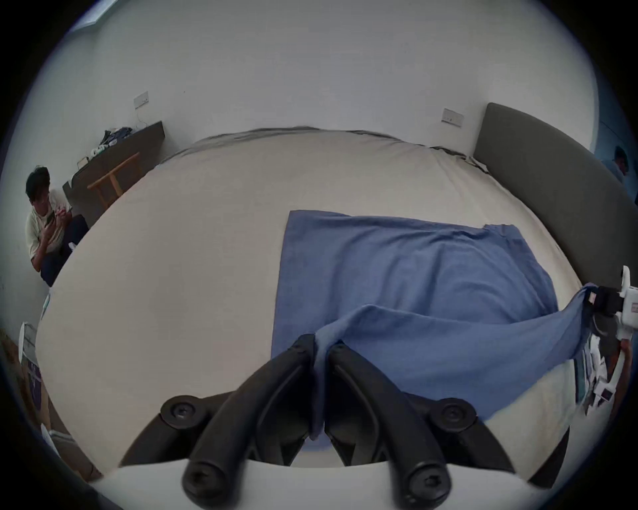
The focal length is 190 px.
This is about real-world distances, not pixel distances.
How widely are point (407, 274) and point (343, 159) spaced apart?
19.30 inches

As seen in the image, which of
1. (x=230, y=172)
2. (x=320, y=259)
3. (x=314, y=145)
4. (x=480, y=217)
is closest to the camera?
(x=320, y=259)

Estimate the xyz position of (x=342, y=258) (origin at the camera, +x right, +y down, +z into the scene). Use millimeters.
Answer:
(36, 4, 291)

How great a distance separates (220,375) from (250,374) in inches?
1.46

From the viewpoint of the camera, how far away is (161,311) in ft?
0.679

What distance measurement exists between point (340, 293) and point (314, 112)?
44.25 inches

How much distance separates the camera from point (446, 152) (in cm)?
96.3

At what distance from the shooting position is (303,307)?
9.12 inches

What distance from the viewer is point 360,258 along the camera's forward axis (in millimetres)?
291

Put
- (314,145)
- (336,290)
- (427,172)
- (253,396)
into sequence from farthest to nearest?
1. (314,145)
2. (427,172)
3. (336,290)
4. (253,396)

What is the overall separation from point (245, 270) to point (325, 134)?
922 mm

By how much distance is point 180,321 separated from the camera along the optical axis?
0.663ft

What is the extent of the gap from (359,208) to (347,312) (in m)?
0.238

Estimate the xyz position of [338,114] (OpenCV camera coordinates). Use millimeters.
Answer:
(112, -845, 917)

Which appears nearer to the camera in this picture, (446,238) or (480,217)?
(446,238)

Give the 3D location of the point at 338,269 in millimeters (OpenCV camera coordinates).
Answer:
(28, 21, 275)

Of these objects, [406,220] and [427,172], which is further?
[427,172]

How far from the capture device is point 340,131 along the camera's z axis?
0.961 m

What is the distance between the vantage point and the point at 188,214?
36.8 centimetres

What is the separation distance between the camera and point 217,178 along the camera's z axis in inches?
19.34

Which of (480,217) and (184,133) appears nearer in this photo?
(480,217)

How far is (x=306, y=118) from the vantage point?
94.5cm

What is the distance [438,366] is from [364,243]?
219mm
